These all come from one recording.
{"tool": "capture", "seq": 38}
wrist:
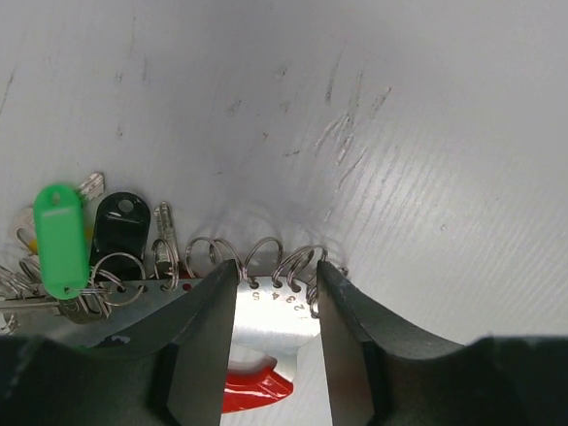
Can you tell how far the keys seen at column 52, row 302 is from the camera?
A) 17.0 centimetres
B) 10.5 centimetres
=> A
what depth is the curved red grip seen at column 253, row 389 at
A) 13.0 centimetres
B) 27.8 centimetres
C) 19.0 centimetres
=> C
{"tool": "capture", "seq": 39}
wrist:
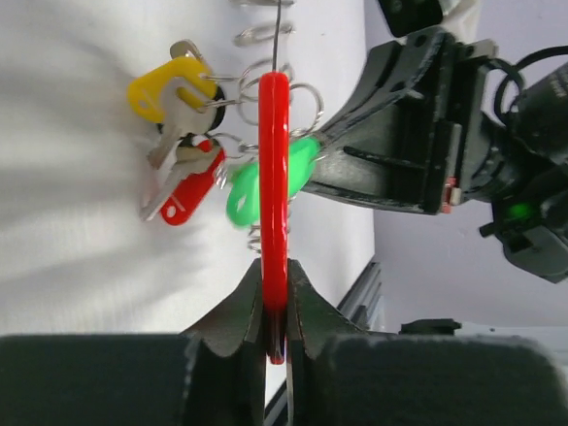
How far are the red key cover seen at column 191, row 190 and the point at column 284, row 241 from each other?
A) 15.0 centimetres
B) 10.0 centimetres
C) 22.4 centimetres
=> B
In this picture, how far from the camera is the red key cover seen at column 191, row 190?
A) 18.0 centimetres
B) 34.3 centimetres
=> A
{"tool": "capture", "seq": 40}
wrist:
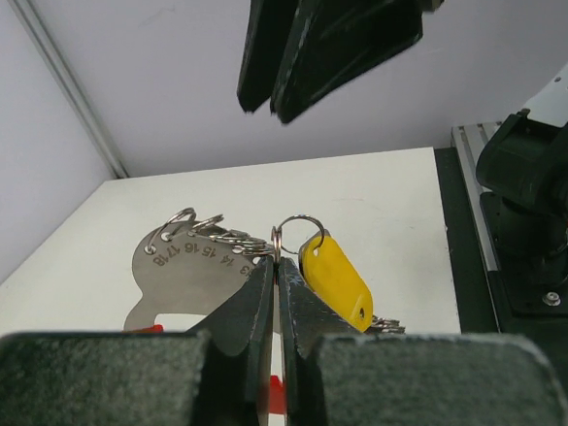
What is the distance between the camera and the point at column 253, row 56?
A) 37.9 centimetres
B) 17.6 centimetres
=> B
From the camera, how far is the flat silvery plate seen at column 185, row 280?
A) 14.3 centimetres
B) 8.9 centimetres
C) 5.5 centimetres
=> A
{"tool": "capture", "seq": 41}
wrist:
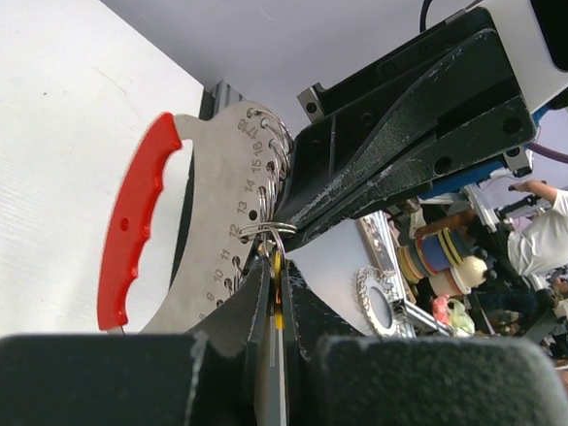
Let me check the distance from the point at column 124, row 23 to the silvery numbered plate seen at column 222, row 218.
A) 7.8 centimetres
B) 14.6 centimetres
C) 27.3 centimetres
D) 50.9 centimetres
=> D
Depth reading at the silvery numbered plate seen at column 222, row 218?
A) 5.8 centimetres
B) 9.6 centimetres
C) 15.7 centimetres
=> C
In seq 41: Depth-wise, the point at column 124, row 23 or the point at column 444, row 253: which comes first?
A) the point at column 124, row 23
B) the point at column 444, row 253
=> A
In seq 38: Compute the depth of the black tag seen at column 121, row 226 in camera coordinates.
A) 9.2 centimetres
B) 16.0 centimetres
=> B
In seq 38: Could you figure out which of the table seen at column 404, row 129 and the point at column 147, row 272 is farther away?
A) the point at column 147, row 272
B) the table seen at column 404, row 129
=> A
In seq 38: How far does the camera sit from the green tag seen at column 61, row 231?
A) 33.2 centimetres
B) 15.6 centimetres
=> B
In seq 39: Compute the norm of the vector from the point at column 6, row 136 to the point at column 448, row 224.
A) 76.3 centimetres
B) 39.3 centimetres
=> A
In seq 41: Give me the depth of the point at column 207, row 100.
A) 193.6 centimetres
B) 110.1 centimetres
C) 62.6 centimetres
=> C
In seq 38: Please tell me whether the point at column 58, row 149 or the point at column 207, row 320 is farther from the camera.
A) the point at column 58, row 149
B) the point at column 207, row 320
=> A
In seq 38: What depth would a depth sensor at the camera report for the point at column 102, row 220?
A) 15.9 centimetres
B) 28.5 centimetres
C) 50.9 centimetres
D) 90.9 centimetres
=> A
